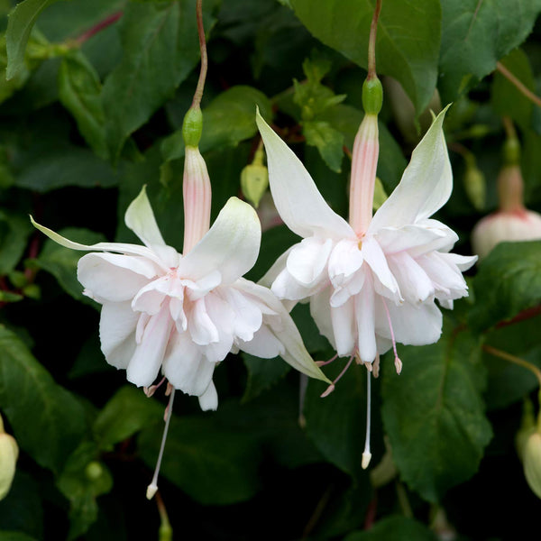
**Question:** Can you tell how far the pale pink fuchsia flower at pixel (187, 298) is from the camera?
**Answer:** approx. 23.7 cm

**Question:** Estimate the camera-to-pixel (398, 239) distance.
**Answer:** approx. 23.2 cm

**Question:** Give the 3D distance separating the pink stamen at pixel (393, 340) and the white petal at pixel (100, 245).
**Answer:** approx. 6.7 cm

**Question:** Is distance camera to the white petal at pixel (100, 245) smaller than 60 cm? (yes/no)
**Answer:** yes

